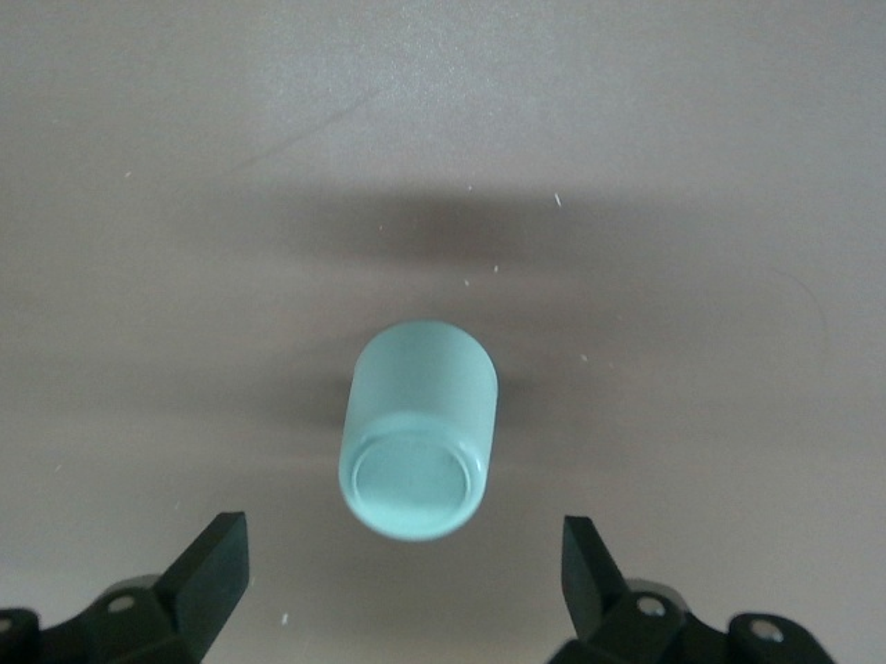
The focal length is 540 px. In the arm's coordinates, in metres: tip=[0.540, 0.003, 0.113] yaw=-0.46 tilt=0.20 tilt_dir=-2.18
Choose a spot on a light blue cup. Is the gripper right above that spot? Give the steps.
Light blue cup: pixel (420, 422)
Going straight down, the gripper lands at: (417, 473)
Error right in the image ~ 0.001 m
Error up in the image ~ 0.020 m
Image right, in the arm's axes = (cos(yaw), sin(yaw)) = (cos(-0.46), sin(-0.46)) = (0.896, -0.444)
Image up, in the arm's axes = (-sin(yaw), cos(yaw)) = (0.444, 0.896)
Move = error right * image right + error up * image up = 0.001 * (0.896, -0.444) + 0.020 * (0.444, 0.896) = (0.010, 0.017) m
Goal = tip + move = (0.540, 0.003) + (0.010, 0.017) = (0.550, 0.020) m
Length of the move = sqrt(0.010**2 + 0.017**2) = 0.01972 m
Lined up (within 0.02 m)? 0.01972 < 0.02, so yes
